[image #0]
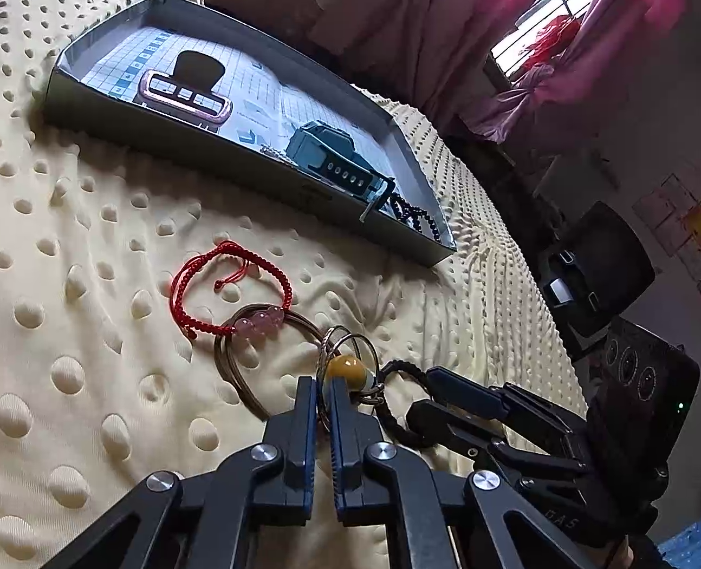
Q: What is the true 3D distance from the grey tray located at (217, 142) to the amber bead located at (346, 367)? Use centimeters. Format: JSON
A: {"result_cm": 13.0}
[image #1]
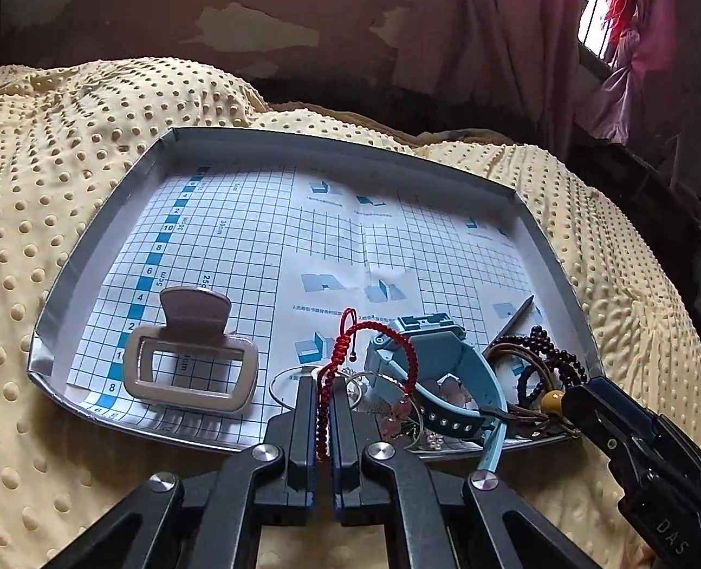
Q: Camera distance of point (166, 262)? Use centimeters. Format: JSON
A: {"result_cm": 18.8}
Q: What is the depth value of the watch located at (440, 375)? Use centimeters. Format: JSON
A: {"result_cm": 15.7}
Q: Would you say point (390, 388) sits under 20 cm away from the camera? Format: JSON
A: {"result": true}
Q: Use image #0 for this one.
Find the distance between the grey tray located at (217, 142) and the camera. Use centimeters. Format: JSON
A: {"result_cm": 15.5}
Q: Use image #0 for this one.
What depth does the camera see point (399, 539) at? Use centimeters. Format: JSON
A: {"result_cm": 5.0}
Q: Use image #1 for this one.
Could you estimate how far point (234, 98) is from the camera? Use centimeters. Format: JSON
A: {"result_cm": 37.1}
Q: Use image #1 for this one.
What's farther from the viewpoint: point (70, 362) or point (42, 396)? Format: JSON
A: {"result": "point (70, 362)"}
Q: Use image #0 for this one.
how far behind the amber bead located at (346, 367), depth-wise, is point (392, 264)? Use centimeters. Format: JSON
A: {"result_cm": 13.3}
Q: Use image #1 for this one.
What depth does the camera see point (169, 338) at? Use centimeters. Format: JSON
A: {"result_cm": 13.2}
